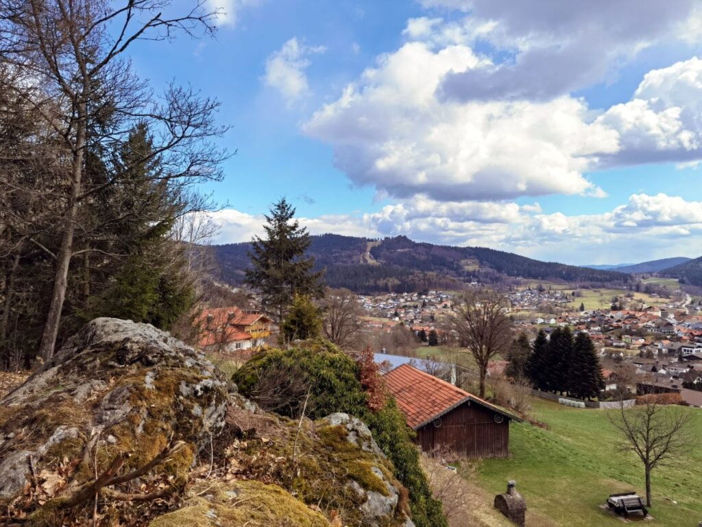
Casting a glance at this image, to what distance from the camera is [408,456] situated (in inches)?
300

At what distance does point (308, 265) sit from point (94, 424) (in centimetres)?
2452

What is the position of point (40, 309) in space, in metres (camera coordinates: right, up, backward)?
(-10.94, -1.61, -13.51)

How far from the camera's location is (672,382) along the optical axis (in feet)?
209

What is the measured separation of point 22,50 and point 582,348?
185ft

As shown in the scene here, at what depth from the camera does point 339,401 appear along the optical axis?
871cm

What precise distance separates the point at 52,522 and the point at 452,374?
3683 centimetres

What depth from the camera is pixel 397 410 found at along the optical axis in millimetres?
9445

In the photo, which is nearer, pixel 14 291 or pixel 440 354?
pixel 14 291

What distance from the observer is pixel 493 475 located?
17.8 meters

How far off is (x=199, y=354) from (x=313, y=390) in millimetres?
3197

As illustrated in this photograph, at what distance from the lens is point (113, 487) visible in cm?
279

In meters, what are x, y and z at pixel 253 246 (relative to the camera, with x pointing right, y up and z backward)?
(-7.07, 1.27, -27.94)

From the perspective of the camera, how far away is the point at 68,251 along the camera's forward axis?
1020 cm

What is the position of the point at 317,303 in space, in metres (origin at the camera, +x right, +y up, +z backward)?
(-2.84, -3.43, -32.72)

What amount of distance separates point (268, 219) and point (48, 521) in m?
26.9

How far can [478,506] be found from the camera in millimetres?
13516

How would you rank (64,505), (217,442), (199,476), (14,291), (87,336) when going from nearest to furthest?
(64,505), (199,476), (217,442), (87,336), (14,291)

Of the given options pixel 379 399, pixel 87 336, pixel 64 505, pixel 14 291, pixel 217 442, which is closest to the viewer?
pixel 64 505

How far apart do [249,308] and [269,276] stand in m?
6.35

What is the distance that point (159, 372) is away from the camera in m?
4.28

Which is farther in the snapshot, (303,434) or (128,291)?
(128,291)

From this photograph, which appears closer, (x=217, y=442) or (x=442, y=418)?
(x=217, y=442)
